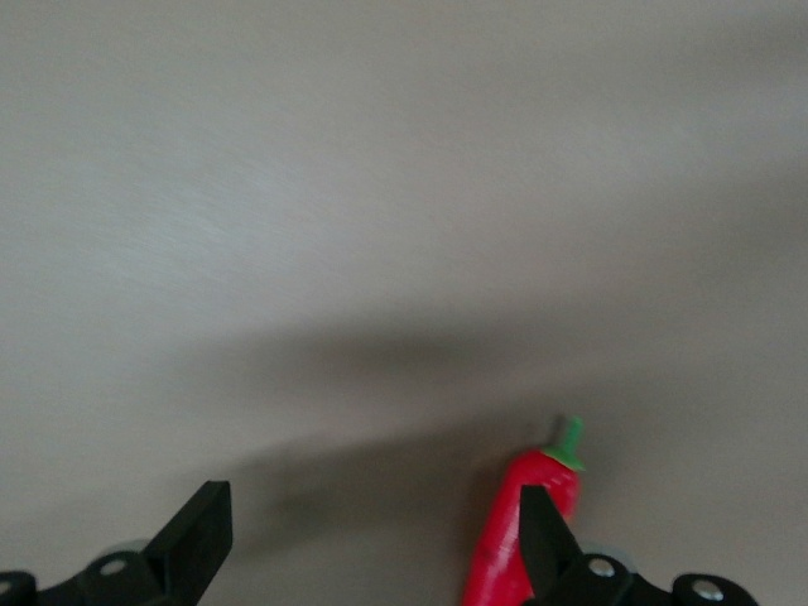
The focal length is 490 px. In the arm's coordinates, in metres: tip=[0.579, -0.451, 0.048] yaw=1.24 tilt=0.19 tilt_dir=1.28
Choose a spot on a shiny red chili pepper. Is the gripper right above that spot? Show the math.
Shiny red chili pepper: at (498, 581)
Going straight down, the gripper lands at: (362, 441)
Error right in the image ≈ 0.054 m
Error up in the image ≈ -0.058 m
Image right, in the arm's axes = (cos(yaw), sin(yaw)) = (cos(1.24), sin(1.24)) = (0.325, 0.946)
Image up, in the arm's axes = (-sin(yaw), cos(yaw)) = (-0.946, 0.325)
Move = error right × image right + error up × image up = 0.054 × (0.325, 0.946) + (-0.058) × (-0.946, 0.325) = (0.072, 0.032) m
Target = tip + move = (0.579, -0.451) + (0.072, 0.032) = (0.651, -0.419) m
Distance to move = √(0.072² + 0.032²) = 0.079 m
Lined up (within 0.02 m)? 0.079 ≥ 0.02, so no
